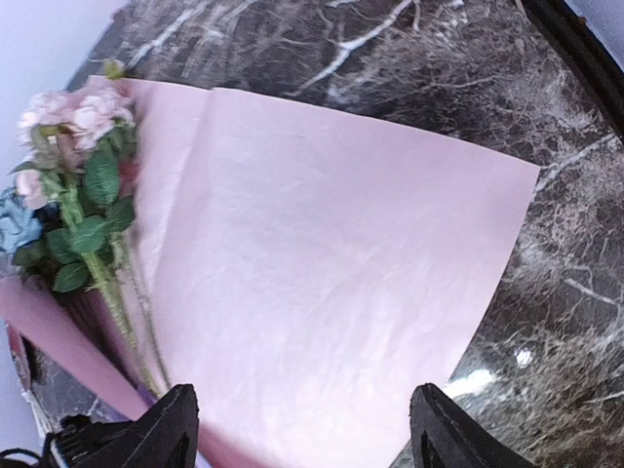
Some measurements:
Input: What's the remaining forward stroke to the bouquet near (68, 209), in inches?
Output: About 8 in
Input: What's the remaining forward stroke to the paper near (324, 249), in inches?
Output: About 5 in
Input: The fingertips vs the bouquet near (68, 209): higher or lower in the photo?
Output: Lower
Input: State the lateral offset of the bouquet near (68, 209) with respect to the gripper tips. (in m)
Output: Left: 0.23 m
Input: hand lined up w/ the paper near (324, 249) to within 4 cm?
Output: Yes
